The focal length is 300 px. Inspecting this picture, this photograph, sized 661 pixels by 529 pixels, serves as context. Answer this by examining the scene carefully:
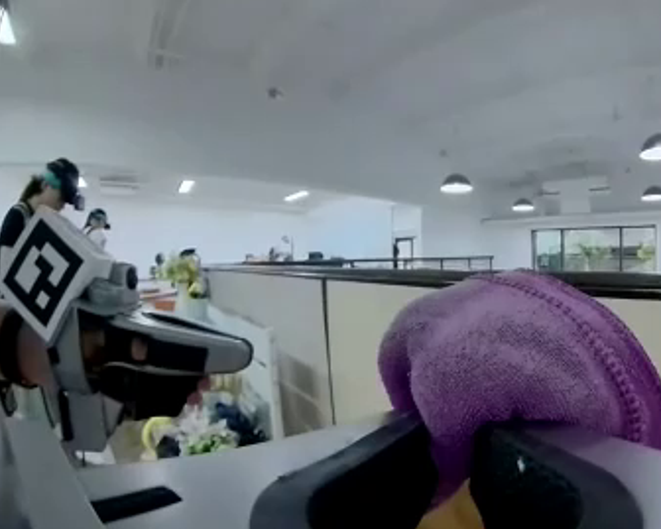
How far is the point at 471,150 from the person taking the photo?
4693 millimetres

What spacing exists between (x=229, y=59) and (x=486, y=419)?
4470 millimetres

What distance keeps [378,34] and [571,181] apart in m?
4.657

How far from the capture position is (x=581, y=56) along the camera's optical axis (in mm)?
2116

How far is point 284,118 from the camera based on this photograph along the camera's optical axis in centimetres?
426.3

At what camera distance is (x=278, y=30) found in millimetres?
3008

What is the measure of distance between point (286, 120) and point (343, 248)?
2.800 metres

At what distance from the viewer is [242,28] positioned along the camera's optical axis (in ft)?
9.856

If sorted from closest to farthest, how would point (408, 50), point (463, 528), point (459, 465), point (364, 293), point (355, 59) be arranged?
1. point (459, 465)
2. point (463, 528)
3. point (364, 293)
4. point (408, 50)
5. point (355, 59)

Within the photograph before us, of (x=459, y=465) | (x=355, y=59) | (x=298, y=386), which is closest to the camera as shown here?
(x=459, y=465)

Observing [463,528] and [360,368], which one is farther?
[360,368]

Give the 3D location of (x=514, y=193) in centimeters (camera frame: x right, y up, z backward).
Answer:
(392.6, 163.3, -551.9)

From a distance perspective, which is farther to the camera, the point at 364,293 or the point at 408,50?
the point at 408,50

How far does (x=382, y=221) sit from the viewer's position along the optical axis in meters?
6.191

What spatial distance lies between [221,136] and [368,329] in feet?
14.856

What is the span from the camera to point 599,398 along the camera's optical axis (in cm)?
6.1

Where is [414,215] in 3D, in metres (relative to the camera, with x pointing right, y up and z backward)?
(1.667, 1.028, -5.899)

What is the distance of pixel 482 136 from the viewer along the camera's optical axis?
4.221 metres

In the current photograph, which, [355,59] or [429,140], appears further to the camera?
[429,140]

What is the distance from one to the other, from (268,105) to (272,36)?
1026 mm

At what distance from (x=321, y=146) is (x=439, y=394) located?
16.744 ft

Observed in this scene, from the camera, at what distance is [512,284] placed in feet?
0.296

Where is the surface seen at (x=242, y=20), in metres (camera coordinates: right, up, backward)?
(-1.168, 2.579, -2.890)
